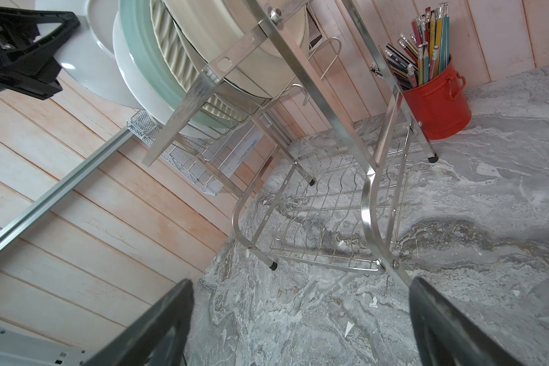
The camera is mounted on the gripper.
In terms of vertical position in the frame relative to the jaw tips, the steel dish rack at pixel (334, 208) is further up.
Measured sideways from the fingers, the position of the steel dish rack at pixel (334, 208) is 80 mm right.
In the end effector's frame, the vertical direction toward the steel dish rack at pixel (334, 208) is down.
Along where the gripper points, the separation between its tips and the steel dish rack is 339 mm.
